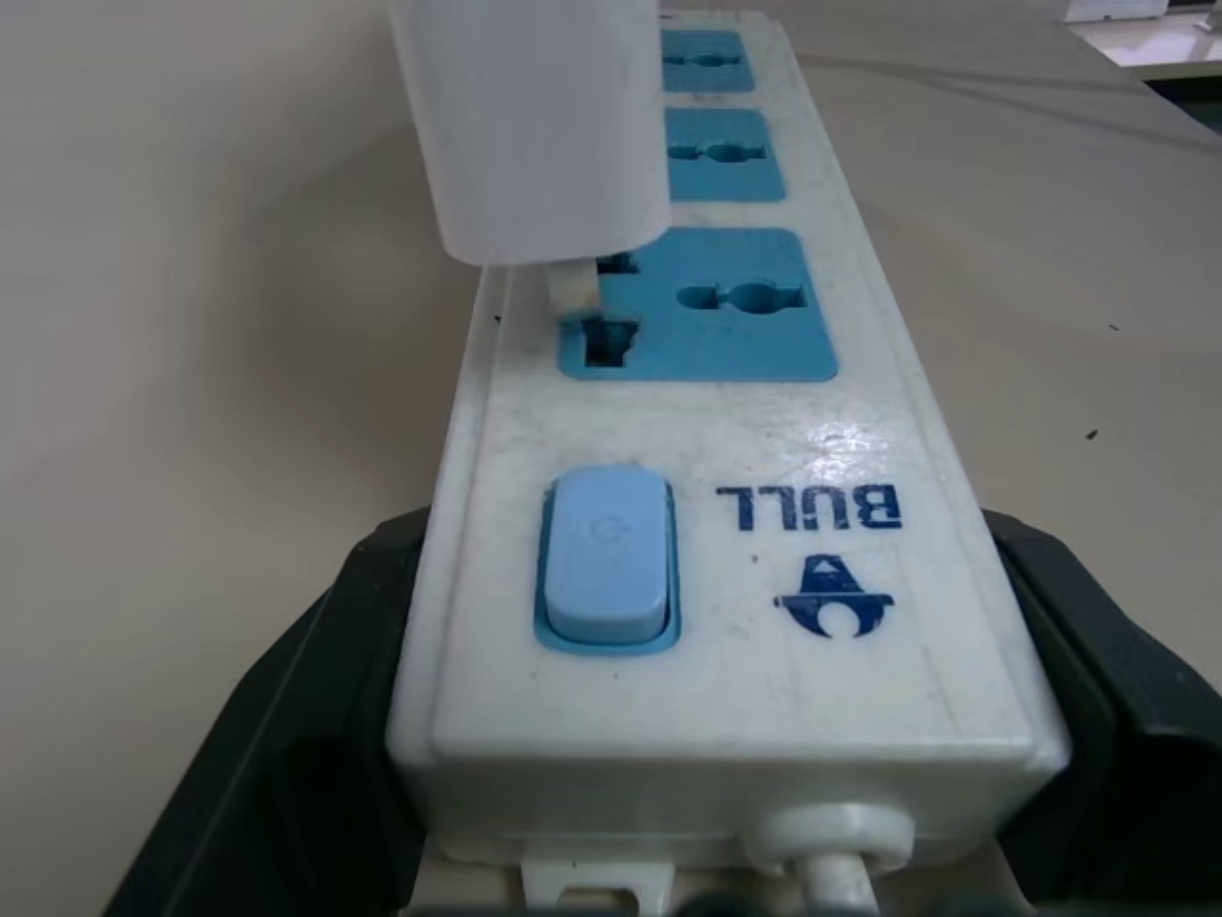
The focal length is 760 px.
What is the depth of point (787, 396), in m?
0.084
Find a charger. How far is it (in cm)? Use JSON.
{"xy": [535, 136], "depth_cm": 6.6}
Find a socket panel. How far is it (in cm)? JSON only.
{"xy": [724, 304], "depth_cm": 9.6}
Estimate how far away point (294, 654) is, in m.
0.066
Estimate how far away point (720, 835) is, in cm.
7.0
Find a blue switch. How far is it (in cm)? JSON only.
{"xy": [606, 556], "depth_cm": 6.7}
